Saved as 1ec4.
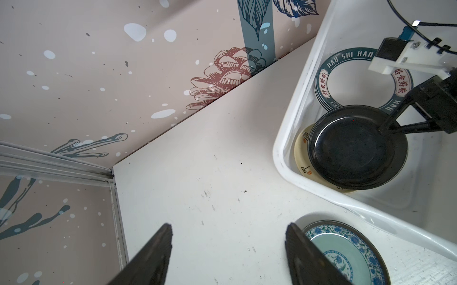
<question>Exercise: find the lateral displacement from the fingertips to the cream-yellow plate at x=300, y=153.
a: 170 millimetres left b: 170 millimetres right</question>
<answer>b</answer>
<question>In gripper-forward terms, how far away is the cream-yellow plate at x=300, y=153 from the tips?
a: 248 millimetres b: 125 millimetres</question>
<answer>a</answer>
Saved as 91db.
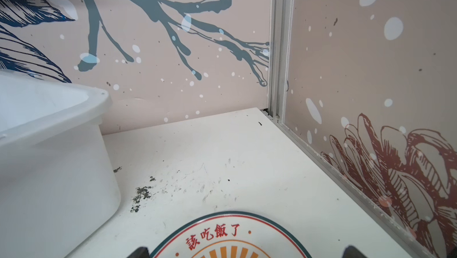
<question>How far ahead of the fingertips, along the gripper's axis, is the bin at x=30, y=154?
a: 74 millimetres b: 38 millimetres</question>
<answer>a</answer>
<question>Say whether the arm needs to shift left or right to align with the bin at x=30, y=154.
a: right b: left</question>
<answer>b</answer>
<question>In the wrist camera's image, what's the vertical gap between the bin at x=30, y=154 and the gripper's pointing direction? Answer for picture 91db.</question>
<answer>12 millimetres up.</answer>
